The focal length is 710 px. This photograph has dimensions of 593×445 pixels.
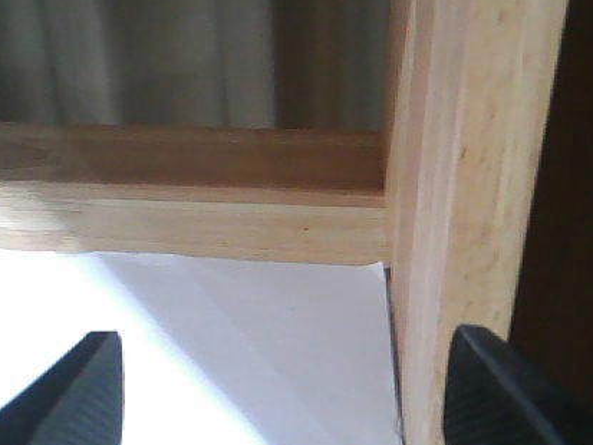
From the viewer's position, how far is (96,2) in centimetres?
55.8

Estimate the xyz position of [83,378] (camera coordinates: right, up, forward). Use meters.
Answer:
(-0.029, -0.021, 0.098)

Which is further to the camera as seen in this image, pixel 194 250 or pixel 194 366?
pixel 194 250

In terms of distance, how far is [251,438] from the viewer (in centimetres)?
23.5

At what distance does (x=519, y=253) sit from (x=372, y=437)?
0.375 feet

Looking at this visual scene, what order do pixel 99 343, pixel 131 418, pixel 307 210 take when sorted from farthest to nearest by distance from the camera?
pixel 307 210 → pixel 131 418 → pixel 99 343

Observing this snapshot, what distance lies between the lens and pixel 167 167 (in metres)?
0.346

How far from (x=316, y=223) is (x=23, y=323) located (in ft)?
0.428

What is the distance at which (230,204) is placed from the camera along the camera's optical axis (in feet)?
1.070

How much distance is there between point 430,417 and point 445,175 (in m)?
0.059

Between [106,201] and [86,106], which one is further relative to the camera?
[86,106]

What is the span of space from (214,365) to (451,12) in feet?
0.550

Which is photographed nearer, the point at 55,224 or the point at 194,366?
the point at 194,366

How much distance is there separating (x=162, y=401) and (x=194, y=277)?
7.1 centimetres

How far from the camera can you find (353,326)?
0.285 metres

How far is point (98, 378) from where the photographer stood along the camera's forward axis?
10.2 centimetres

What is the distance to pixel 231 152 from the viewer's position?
1.191 feet

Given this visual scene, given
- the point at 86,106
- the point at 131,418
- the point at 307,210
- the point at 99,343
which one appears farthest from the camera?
the point at 86,106

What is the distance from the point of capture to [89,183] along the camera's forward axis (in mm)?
340

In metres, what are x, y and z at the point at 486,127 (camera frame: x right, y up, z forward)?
(0.033, 0.017, 0.124)

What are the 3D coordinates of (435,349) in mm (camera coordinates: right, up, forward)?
(31, -28, 158)

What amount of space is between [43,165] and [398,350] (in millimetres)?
223

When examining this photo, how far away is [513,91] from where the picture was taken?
121 mm
